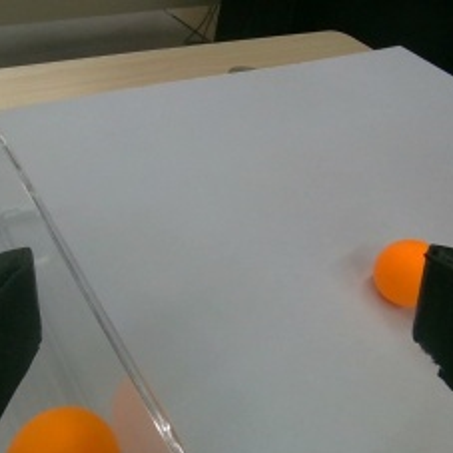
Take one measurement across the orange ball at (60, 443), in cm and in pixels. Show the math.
Actual size ≈ 3.8 cm
Opposite edges: (10, 443), (118, 443)
Size in the image = 118 - 10 = 108 px
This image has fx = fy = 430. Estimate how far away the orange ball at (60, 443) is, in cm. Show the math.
Depth = focal length × actual size / size in the image = 430 × 3.8 / 108 = 15.1 cm
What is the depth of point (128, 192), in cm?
29.5
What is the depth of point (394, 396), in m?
0.23
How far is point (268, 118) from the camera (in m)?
0.39
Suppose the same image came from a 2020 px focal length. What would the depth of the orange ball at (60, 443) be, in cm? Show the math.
Depth = focal length × actual size / size in the image = 2020 × 3.8 / 108 = 71.1 cm
